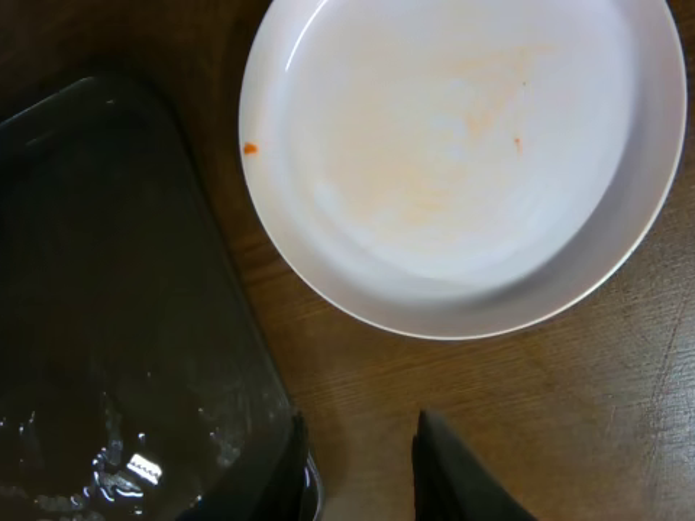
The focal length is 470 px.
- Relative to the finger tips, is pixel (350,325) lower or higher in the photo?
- higher
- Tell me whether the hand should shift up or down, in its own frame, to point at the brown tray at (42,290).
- down
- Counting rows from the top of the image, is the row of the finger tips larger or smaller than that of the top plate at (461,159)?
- larger
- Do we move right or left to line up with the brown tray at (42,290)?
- left
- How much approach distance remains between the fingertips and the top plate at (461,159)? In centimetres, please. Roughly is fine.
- 15 cm
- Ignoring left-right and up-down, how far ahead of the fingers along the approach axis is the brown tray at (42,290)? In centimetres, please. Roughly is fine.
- 20 cm
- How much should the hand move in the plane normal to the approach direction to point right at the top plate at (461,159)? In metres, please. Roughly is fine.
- right: 0.05 m, then up: 0.02 m
